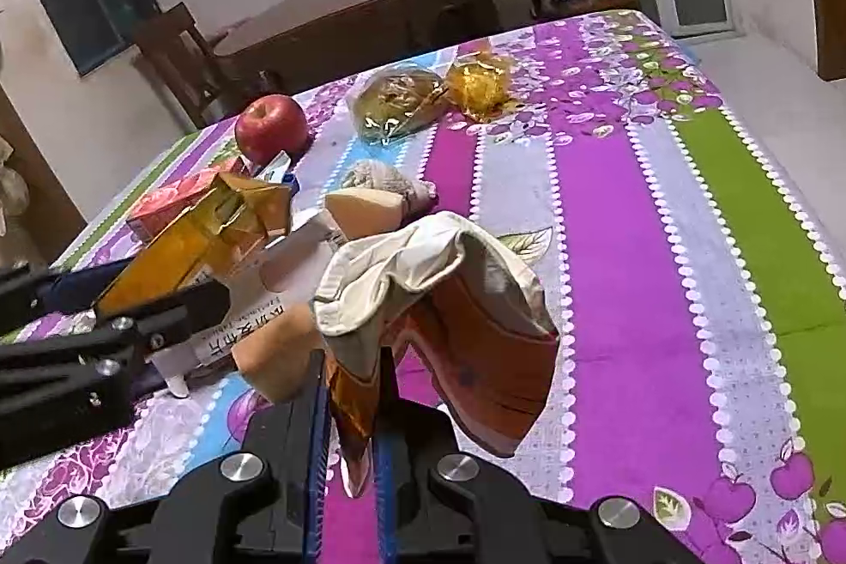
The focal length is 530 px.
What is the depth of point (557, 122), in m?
0.406
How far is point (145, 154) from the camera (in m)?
2.082
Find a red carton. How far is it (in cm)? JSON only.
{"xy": [157, 208], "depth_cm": 51.1}
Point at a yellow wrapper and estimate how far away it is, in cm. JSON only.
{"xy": [238, 215], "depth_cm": 21.4}
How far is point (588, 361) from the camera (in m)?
0.215
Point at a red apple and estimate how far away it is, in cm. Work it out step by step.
Location: (271, 126)
Opposite edges: (236, 139), (305, 118)
Span in the image = sqrt((305 - 236)**2 + (139 - 118)**2) = 72 px
Actual span ~ 7.8 cm
Distance from the camera = focal length * actual span / span in the image = 530 * 7.8 / 72 = 57.4 cm
